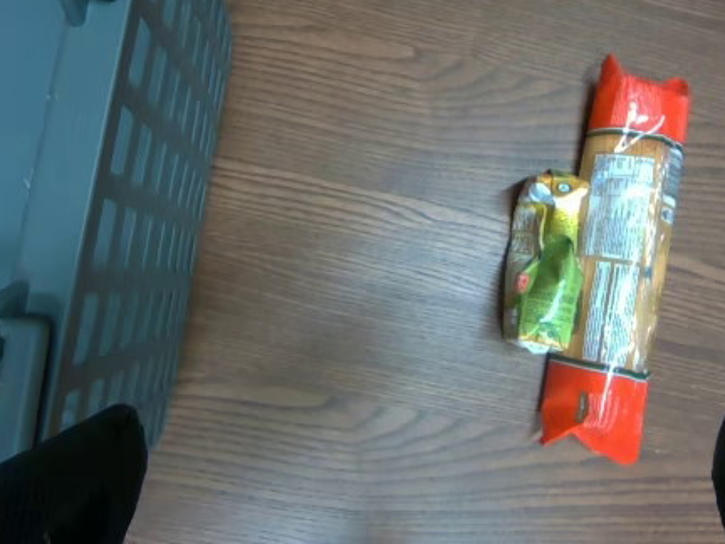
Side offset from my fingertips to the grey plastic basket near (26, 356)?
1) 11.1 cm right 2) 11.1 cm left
2) 11.1 cm left

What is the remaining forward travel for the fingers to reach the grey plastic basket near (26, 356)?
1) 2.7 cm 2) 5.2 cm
2) 5.2 cm

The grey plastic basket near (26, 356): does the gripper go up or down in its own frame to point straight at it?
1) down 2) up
1) down

